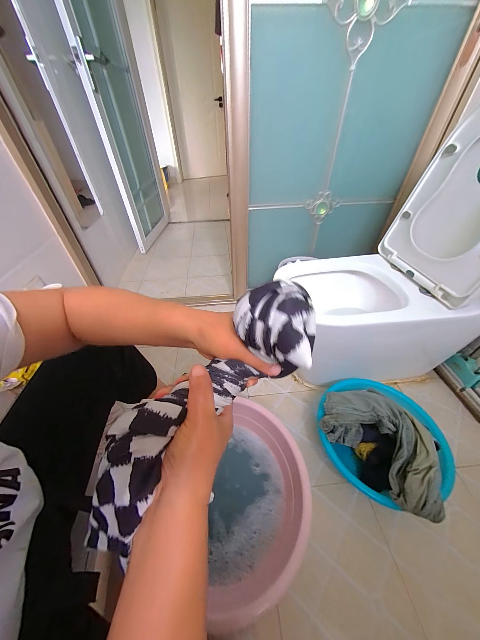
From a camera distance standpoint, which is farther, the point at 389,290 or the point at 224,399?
the point at 389,290

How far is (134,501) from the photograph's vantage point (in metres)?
0.17

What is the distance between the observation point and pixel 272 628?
19.04 inches

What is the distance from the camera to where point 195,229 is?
2105 mm

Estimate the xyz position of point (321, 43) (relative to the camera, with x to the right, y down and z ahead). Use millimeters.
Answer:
(251, -852, 682)

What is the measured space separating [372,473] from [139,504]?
710mm

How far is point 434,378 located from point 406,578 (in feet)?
2.19

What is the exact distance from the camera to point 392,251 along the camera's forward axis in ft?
2.63

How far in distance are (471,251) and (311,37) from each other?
0.78 metres

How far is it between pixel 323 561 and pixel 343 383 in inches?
18.60

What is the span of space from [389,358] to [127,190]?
1.75 m

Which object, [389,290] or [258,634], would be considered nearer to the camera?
[258,634]

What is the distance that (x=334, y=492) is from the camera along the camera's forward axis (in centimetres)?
64.8

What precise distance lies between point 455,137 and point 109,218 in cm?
178.9

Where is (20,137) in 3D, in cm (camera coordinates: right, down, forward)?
(-78.9, -65.6, 79.4)

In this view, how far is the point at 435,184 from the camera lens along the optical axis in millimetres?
674

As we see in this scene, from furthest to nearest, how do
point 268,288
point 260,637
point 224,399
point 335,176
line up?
point 335,176
point 260,637
point 224,399
point 268,288

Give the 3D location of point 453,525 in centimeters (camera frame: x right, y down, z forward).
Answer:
(58.0, 56.0, 60.2)

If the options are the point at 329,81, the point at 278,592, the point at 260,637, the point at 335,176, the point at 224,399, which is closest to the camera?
the point at 224,399

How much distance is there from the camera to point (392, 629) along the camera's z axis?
0.49 metres

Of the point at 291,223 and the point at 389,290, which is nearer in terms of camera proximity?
the point at 389,290

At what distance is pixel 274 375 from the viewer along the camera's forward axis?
0.24m

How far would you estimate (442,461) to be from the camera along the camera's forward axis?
0.60 metres
